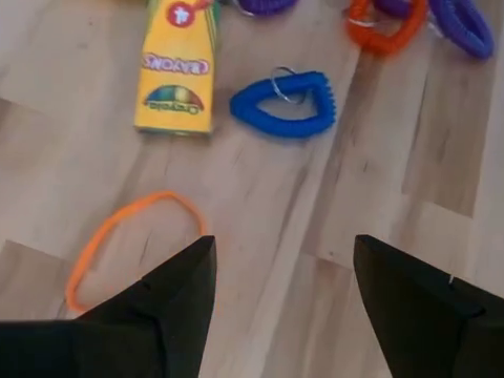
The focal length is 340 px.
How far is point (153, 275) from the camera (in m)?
0.075
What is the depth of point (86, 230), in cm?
16.2
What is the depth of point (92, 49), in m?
0.188
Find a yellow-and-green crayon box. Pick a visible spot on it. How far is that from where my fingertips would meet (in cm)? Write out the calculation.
Where the fingertips would meet: pixel (293, 246), depth ≈ 10.9 cm
Yellow-and-green crayon box: pixel (174, 93), depth ≈ 17.1 cm
Ahead = object depth - fingertip depth = 17.1 - 10.9 = 6.2 cm
Right of the fingertips ≈ -5.4 cm
Down from the fingertips ≈ -6.6 cm
Distance = sqrt(ahead^2 + right^2 + down^2) = sqrt(6.2^2 + (-5.4)^2 + (-6.6)^2) = 10.5 cm
